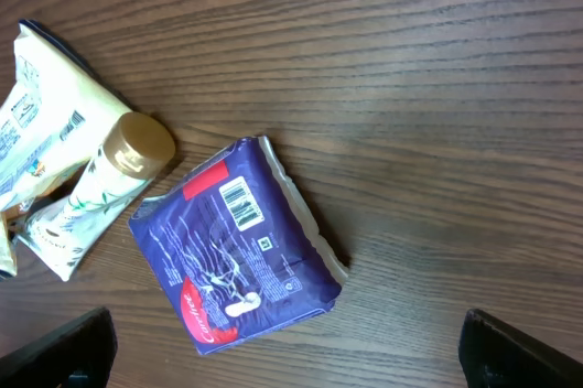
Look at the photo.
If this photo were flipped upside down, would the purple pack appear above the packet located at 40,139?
Yes
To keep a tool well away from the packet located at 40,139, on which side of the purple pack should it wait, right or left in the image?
Right
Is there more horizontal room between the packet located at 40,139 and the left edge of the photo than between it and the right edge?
No
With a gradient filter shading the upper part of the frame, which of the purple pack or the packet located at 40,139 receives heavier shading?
The packet
